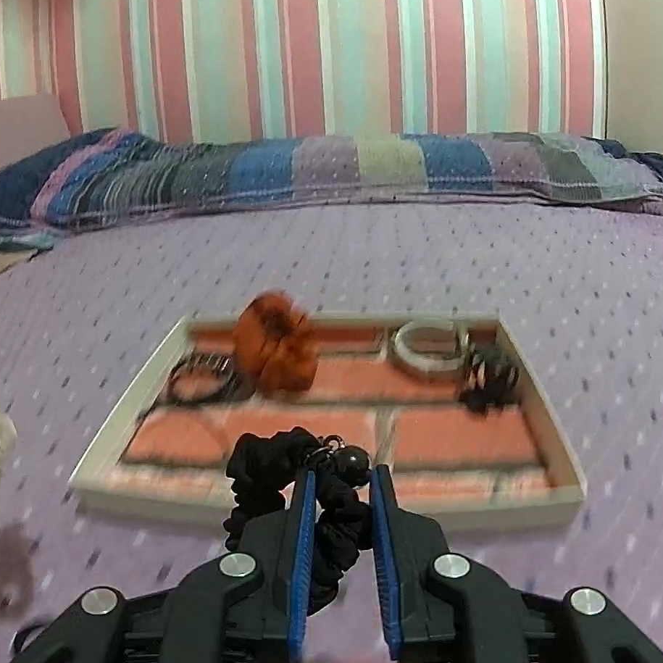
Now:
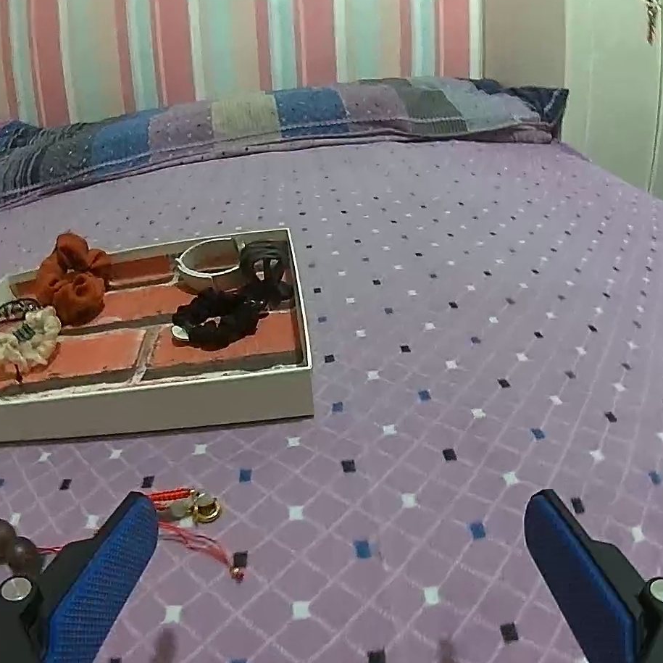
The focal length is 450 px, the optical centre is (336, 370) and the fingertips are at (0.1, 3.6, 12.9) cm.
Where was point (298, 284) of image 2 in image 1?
[538, 393]
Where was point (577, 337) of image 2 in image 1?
out of view
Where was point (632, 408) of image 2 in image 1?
out of view
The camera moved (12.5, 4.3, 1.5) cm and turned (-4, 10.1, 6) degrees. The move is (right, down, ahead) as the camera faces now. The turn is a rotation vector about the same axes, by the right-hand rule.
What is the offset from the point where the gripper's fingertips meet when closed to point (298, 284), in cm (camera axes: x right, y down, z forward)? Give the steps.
Same point in image 1: (538, 393)
Lens distortion: too large to triangulate
Depth by eye ≈ 32.8 cm
Right of the camera = (x - centre x) * depth / focal length = (298 - 336) * 32.8 / 450 = -2.8 cm
Down from the camera = (y - centre y) * depth / focal length = (284 - 370) * 32.8 / 450 = -6.3 cm
From the fingertips = (right, down, depth) - fingertips = (-2.8, -6.3, 32.8) - (0.1, 3.6, 12.9) = (-2.9, -9.9, 19.9) cm
Would the fingertips close on that exact spot? no
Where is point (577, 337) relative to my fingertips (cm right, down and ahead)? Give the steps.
Same point in image 1: out of view, so can't triangulate
Depth by eye ≈ 30.5 cm
Right of the camera ≈ 18.3 cm
Down from the camera ≈ -2.5 cm
From the fingertips = (right, down, depth) - fingertips = (18.3, -2.5, 30.5) - (0.1, 3.6, 12.9) = (18.2, -6.1, 17.6) cm
Would the fingertips close on that exact spot? no
